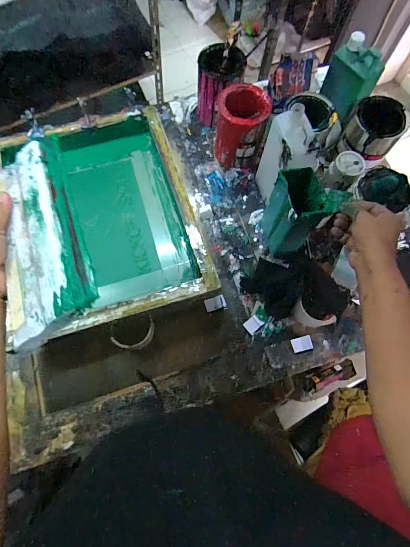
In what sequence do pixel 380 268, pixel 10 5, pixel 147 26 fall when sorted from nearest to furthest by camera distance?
pixel 380 268, pixel 10 5, pixel 147 26

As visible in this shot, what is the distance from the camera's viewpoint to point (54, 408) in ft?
1.98

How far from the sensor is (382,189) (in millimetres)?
589

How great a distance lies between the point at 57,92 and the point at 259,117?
1131 millimetres

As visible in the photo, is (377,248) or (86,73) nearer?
(377,248)

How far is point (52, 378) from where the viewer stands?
62.1 cm

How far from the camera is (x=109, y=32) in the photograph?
129.5cm

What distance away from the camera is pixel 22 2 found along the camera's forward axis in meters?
1.09

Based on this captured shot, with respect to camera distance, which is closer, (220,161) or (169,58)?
(220,161)

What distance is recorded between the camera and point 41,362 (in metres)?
0.63

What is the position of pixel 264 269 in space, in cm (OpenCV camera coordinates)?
(13.0, -0.8, 69.0)

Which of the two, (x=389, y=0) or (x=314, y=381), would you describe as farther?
(x=389, y=0)

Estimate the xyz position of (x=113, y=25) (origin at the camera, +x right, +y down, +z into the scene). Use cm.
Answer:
(-37.5, -101.1, 128.6)

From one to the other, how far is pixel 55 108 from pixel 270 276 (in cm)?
129.4

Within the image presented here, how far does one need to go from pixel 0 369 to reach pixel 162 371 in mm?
320

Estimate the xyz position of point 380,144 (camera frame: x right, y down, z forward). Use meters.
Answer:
(0.372, -0.273, 0.668)

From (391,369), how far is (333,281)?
0.30m

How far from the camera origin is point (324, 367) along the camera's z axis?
642 mm

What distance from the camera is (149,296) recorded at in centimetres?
59.2

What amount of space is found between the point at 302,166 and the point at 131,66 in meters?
1.22

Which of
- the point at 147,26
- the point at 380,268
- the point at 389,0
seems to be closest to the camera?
the point at 380,268

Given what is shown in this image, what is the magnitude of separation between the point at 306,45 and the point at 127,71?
1.01m

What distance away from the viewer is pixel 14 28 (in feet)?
3.71
